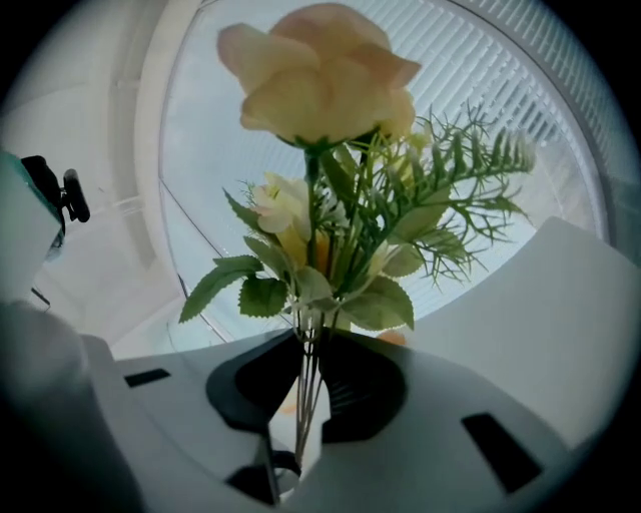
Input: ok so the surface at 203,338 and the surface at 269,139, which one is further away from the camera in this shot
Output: the surface at 203,338
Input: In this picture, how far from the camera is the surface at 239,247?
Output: 60.5 centimeters
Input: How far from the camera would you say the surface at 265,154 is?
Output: 36.5 centimeters
